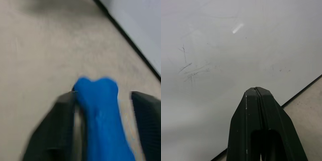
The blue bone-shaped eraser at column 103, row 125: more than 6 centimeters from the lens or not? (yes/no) Yes.
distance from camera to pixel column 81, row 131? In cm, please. 12.5 centimeters.
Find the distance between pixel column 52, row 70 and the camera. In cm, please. 16.6 centimeters.
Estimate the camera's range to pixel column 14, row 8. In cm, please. 19.3 centimeters.
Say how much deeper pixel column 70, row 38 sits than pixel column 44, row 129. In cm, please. 12.8 centimeters.
